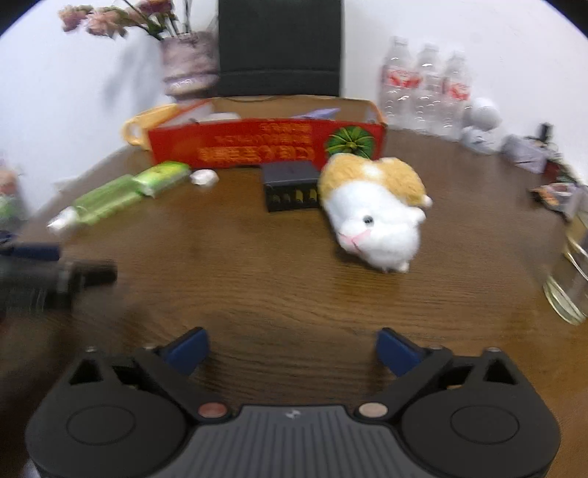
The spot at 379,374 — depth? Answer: 141 mm
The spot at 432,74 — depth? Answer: 422 mm
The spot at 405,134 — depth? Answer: 511 mm
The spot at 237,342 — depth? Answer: 159 mm
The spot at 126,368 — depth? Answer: 72 mm
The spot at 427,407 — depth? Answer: 53 mm
